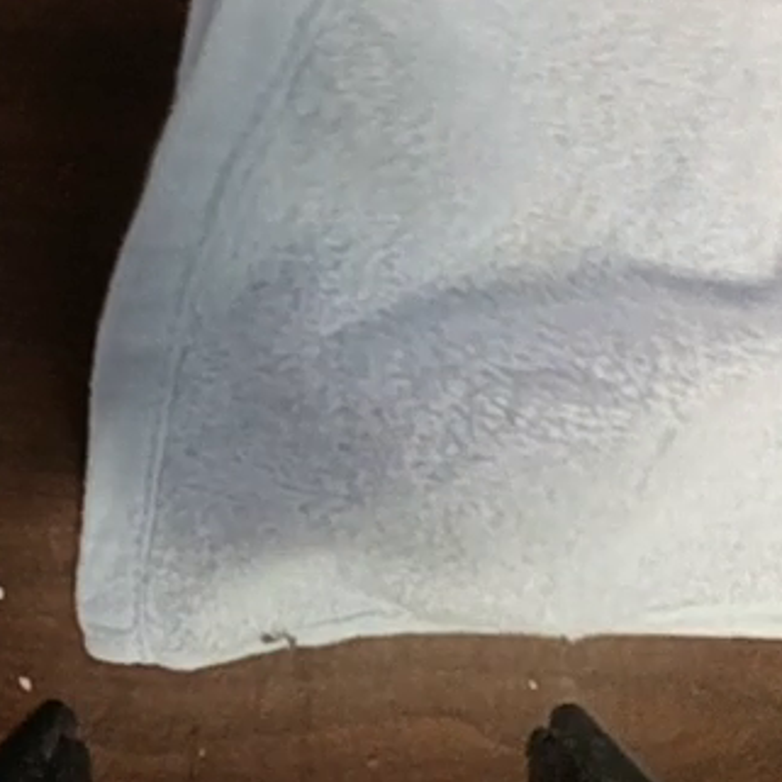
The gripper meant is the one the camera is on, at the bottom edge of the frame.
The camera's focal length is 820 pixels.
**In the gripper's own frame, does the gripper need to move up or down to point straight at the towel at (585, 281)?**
up

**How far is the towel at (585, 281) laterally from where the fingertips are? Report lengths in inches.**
right by 2.1 in

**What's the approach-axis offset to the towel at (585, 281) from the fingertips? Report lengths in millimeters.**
approximately 78 mm

